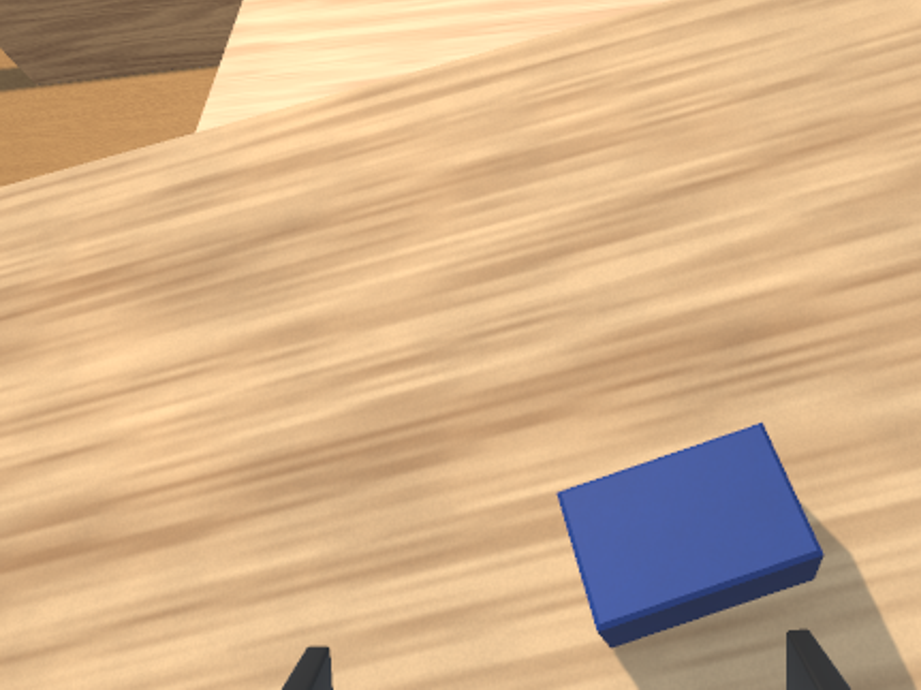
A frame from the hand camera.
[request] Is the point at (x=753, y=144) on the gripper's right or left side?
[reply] Right
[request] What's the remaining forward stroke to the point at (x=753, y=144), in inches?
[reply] Approx. 3.8 in
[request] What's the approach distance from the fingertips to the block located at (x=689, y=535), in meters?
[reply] Approx. 0.007 m
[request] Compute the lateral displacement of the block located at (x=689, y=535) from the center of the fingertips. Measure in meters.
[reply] Right 0.026 m
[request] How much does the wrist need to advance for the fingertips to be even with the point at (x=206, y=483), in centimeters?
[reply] Approx. 6.0 cm
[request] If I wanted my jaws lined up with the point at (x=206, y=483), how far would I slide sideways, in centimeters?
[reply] Left 9.2 cm
